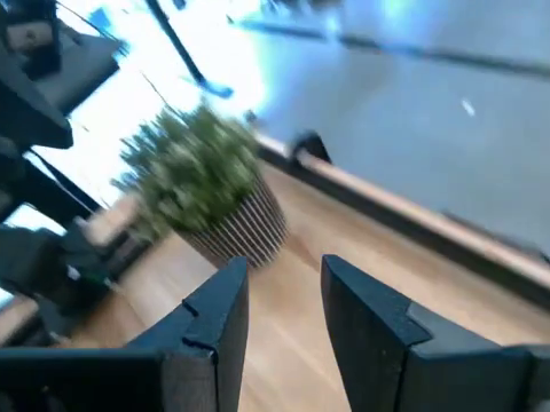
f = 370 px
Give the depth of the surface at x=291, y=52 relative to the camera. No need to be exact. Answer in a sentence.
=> The camera is 2.5 m from the surface at x=291, y=52.
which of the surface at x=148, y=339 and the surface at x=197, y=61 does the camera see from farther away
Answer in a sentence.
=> The surface at x=197, y=61 is the more distant one.
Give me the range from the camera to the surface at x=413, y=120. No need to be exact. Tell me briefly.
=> Roughly 1.7 m.
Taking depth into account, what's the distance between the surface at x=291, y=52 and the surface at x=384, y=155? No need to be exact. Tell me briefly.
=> Approximately 1.2 m.
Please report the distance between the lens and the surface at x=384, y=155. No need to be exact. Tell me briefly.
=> Roughly 1.7 m.
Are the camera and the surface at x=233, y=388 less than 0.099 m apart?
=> Yes
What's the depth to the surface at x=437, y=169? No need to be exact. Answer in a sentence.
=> It's 1.5 m away.
